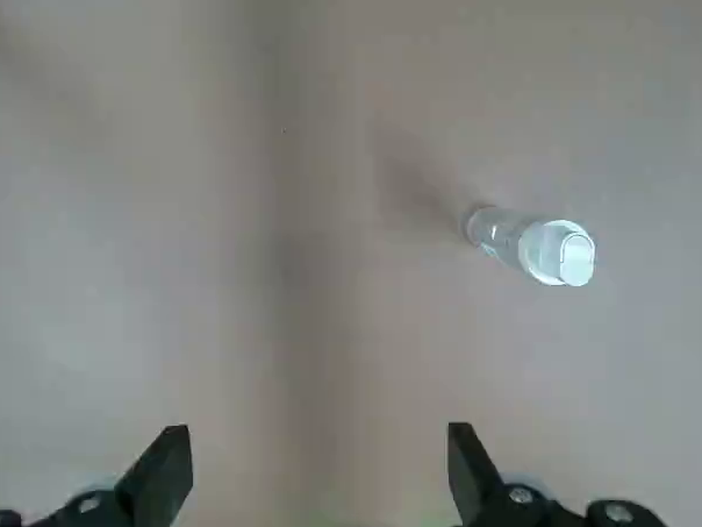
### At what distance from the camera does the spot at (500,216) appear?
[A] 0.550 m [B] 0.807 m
A

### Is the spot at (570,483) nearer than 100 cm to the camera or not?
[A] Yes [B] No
A

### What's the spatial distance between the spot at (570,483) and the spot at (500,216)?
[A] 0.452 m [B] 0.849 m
A

